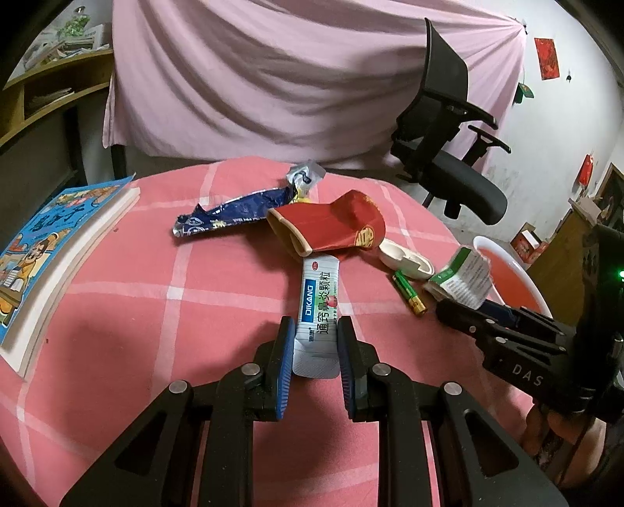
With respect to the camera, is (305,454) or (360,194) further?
(360,194)

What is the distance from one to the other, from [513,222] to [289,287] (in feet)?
7.590

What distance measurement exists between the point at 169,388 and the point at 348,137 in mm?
1006

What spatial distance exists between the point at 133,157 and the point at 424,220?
1.115m

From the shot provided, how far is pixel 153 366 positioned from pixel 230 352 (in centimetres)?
4.1

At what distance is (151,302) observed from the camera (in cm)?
11.1

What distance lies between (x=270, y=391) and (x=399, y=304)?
0.411ft

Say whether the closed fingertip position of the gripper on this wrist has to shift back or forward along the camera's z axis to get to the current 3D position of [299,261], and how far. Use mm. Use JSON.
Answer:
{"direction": "forward", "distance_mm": 23}

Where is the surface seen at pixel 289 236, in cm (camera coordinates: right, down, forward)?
(-1.4, -1.6, 14.4)

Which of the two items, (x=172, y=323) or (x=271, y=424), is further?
(x=172, y=323)

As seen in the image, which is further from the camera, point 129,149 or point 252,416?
point 129,149

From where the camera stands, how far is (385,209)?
262mm

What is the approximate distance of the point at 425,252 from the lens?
0.233 metres

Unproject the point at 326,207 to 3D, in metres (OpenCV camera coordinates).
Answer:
(0.010, -0.039, 0.167)

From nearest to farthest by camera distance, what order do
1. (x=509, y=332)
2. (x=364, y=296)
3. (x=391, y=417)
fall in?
(x=391, y=417)
(x=509, y=332)
(x=364, y=296)

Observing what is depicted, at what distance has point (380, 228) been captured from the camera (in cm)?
16.5

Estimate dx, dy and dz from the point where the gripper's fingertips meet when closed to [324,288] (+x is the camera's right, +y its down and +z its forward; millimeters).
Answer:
(7, -20, 5)

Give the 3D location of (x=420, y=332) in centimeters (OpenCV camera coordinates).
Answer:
(7.6, 4.9, 15.2)

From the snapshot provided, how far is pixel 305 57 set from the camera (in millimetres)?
597

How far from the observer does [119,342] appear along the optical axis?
90mm

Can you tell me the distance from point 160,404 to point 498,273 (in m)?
0.543

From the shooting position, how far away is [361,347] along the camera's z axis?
0.303 ft

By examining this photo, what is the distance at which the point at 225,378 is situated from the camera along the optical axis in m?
0.070

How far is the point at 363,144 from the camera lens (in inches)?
35.75

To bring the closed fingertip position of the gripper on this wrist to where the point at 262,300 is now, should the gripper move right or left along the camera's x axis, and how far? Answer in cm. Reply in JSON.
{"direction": "left", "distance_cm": 2.9}

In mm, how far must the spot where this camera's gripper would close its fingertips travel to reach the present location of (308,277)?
28

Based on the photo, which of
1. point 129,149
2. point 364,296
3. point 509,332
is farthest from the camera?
point 129,149
